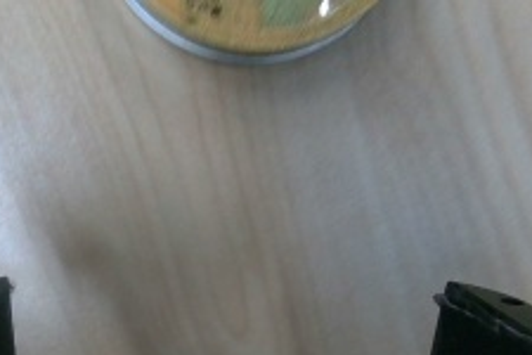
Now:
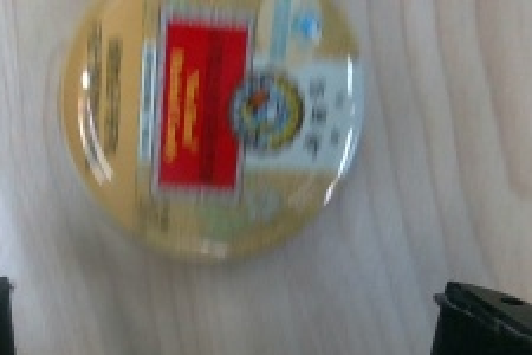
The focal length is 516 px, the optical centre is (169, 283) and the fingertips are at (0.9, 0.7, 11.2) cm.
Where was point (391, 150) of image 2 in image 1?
out of view
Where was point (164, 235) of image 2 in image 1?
[216, 22]
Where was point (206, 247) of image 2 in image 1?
[264, 36]
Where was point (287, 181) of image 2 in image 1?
out of view
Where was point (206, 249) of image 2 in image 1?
[264, 39]
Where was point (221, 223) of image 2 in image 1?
[280, 10]
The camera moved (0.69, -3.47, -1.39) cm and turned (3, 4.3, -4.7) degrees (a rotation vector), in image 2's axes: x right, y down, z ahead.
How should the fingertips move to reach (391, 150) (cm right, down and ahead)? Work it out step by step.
Same point in image 1: out of view, so can't triangulate
Estimated depth ≈ 14.6 cm
Right of the camera = (x − centre x) × depth / focal length = (391 − 169) × 14.6 / 516 = 6.3 cm
Down from the camera = (y − centre y) × depth / focal length = (150 − 283) × 14.6 / 516 = -3.8 cm
Offset = (right, down, depth) − fingertips = (6.3, -3.8, 14.6) − (0.9, 0.7, 11.2) = (5.4, -4.5, 3.4) cm
Between the fingers? no
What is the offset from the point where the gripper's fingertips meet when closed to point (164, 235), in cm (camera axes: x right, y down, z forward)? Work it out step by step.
Same point in image 1: (216, 22)
Lens distortion: small
With the camera's turn undone = (216, 22) rotated by (-3, -4.3, 4.7) degrees = (196, 59)
Disparity in y = 59 − 235 = -176 px
Pixels from centre = 59 − 283 = -224 px
Depth = (focal length × move down − pixels from centre × move ahead) / disparity = (516 × (-3.47) − (-224) × (-1.39)) / (-176) = (-1790.52 − 311.36) / (-176) = -2101.88 / (-176) = 11.9 cm
Right of the camera = (x − centre x) × depth / focal length = (164 − 169) × 11.9 / 516 = -0.1 cm
Down from the camera = (y − centre y) × depth / focal length = (235 − 283) × 11.9 / 516 = -1.1 cm
Offset = (right, down, depth) − fingertips = (-0.1, -1.1, 11.9) − (0.9, 0.7, 11.2) = (-1.0, -1.8, 0.7) cm
Between the fingers? maybe
